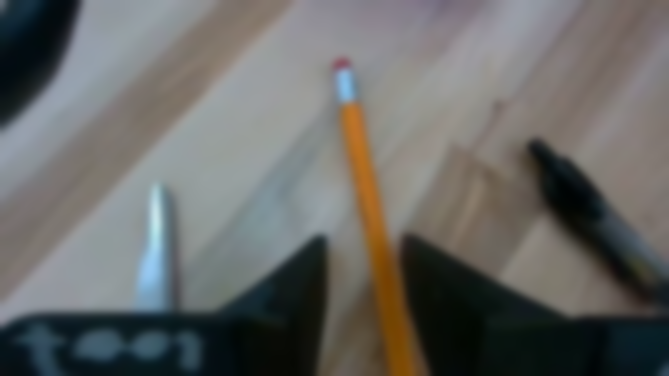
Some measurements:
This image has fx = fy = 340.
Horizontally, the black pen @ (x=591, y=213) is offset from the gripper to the right.
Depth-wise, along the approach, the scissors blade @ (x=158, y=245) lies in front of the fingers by 0.6 cm.
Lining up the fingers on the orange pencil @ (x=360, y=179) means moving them 0.2 cm to the left and 1.9 cm up.
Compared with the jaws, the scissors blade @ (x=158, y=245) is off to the left.
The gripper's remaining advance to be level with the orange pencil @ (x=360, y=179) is 1.7 cm.
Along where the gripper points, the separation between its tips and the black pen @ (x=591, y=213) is 0.5 cm.
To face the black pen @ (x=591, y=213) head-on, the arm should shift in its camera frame up.
